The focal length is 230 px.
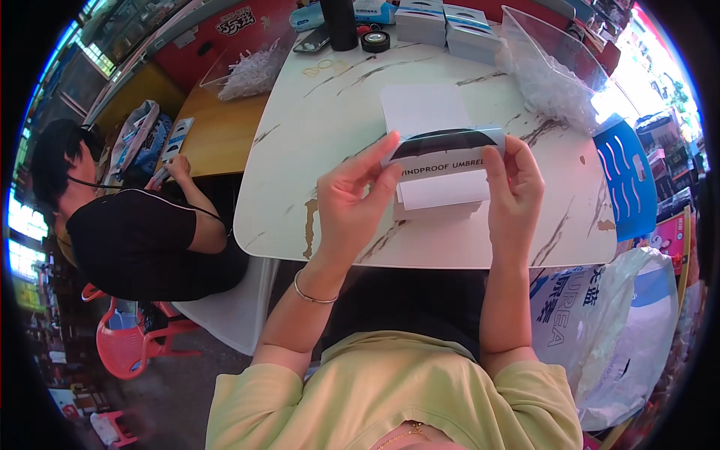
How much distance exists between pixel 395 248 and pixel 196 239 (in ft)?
1.46

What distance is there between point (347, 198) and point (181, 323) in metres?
1.19

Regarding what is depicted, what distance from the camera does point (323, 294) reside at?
0.25 m

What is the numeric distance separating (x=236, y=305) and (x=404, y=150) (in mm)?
721

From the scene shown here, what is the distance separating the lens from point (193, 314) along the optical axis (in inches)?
26.64

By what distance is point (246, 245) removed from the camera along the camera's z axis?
0.35 m

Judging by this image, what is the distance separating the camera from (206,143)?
0.67m

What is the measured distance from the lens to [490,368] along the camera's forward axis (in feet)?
0.78

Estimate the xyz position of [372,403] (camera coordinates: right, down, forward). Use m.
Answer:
(0.010, 0.181, 0.184)

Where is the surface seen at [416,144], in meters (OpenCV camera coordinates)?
(0.048, -0.073, 0.192)

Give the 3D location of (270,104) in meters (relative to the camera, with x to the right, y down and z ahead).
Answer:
(-0.199, -0.264, 0.417)

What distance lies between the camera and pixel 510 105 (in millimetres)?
361

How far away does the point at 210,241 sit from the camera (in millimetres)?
487

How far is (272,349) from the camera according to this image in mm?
261

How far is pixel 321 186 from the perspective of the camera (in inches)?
7.83
